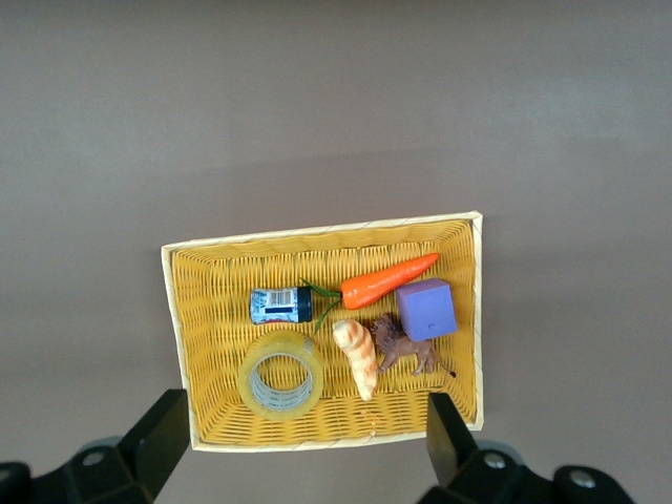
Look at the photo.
Point to the yellow basket. Return JSON.
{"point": [314, 234]}
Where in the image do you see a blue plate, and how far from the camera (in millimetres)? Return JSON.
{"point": null, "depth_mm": null}
Need depth of the tape from the camera. (in millimetres) Return JSON.
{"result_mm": 581}
How far into the scene is the surface at (567, 323), counting from the camera? (in millimetres) Return JSON.
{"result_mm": 575}
What depth does the camera see the surface at (145, 347) at? (in millimetres) Return JSON.
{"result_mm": 566}
